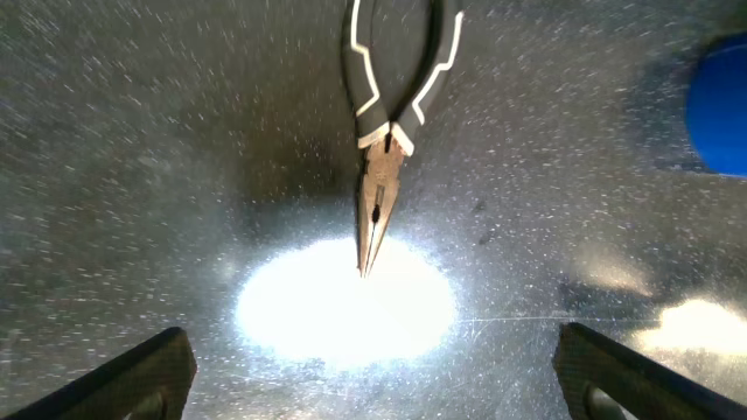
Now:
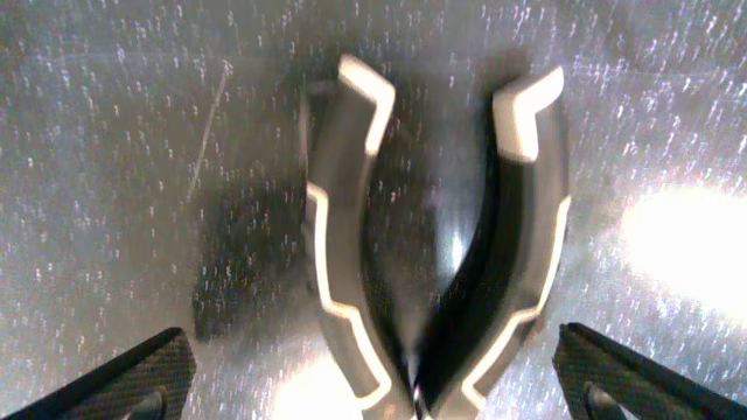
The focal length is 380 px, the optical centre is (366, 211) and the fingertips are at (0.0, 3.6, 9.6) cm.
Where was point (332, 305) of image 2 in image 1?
[356, 45]
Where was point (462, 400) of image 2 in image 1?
[413, 111]
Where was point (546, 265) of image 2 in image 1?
[451, 41]
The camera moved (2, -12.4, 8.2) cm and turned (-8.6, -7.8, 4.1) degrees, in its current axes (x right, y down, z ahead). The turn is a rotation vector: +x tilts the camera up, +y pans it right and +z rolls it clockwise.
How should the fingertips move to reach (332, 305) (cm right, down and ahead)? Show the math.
Same point in image 1: (356, 45)
Lens distortion: small
Corrected for the turn = (356, 45) rotated by (8.6, 7.8, -4.1) degrees = (394, -30)
Shift in y = -30 - 305 = -335 px
Pixels from centre = -30 - 211 = -241 px
Depth = (focal length × move down - pixels from centre × move ahead) / shift = (380 × (-12.4) - (-241) × 8.2) / (-335) = (-4712 - (-1976.2)) / (-335) = -2735.8 / (-335) = 8.2 cm
Right of the camera = (x - centre x) × depth / focal length = (332 - 366) × 8.2 / 380 = -0.7 cm
Down from the camera = (y - centre y) × depth / focal length = (305 - 211) × 8.2 / 380 = 2.0 cm
From the fingertips = (right, down, depth) - fingertips = (-0.7, 2.0, 8.2) - (0.0, 3.6, 9.6) = (-0.7, -1.6, -1.4) cm
If I closed now, would that point be between the fingertips? no
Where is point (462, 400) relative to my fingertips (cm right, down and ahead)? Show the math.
Same point in image 1: (413, 111)
Lens distortion: small
Corrected for the turn = (413, 111) rotated by (8.6, 7.8, -4.1) degrees = (461, 38)
Shift in y = 38 - 400 = -362 px
Pixels from centre = 38 - 211 = -173 px
Depth = (focal length × move down - pixels from centre × move ahead) / shift = (380 × (-12.4) - (-173) × 8.2) / (-362) = (-4712 - (-1418.6)) / (-362) = -3293.4 / (-362) = 9.1 cm
Right of the camera = (x - centre x) × depth / focal length = (462 - 366) × 9.1 / 380 = 2.3 cm
Down from the camera = (y - centre y) × depth / focal length = (400 - 211) × 9.1 / 380 = 4.5 cm
From the fingertips = (right, down, depth) - fingertips = (2.3, 4.5, 9.1) - (0.0, 3.6, 9.6) = (2.3, 0.9, -0.5) cm
If I closed now, would that point be between the fingertips? maybe
